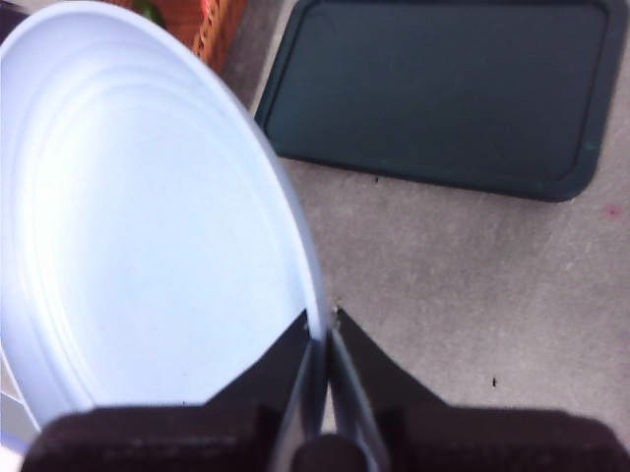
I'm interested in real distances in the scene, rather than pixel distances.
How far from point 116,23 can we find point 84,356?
5.87 inches

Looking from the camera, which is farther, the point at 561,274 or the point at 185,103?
the point at 561,274

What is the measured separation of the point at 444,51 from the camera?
35.8 cm

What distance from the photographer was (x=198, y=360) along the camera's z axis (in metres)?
0.178

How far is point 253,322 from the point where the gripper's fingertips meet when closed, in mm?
42

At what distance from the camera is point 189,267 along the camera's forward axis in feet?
0.553

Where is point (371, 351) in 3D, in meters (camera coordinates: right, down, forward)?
(0.011, 0.027, 0.101)

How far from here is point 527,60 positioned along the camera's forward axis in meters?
0.333

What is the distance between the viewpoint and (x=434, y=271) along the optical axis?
31.8 cm

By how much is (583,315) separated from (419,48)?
0.237 metres

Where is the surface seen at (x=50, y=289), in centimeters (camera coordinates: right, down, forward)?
(-12.7, 2.6, 20.8)

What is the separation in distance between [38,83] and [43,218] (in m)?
0.063

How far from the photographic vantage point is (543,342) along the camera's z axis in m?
0.285

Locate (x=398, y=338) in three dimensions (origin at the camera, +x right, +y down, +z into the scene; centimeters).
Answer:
(5.3, 7.4, 31.4)

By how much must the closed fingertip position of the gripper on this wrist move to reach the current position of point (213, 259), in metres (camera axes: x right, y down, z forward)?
(-0.041, -0.021, 0.037)

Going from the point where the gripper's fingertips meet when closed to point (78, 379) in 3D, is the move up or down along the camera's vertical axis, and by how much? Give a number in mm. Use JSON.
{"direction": "down", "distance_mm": 39}

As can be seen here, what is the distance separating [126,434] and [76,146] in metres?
0.159

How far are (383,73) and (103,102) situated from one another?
0.260 metres

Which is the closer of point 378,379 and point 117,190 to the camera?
point 378,379

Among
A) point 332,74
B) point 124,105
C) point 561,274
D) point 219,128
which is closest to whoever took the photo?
point 219,128

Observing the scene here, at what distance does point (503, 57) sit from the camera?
0.339 meters

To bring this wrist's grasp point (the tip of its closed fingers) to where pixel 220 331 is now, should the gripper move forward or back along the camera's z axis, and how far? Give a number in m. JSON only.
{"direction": "forward", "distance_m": 0.044}

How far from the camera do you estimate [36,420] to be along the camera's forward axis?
0.204 meters

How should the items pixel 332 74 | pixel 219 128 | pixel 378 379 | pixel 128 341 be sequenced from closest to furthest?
pixel 378 379, pixel 219 128, pixel 128 341, pixel 332 74

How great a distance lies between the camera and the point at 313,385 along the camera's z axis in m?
0.115

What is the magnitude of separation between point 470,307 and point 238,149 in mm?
223

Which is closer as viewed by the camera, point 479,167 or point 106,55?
point 106,55
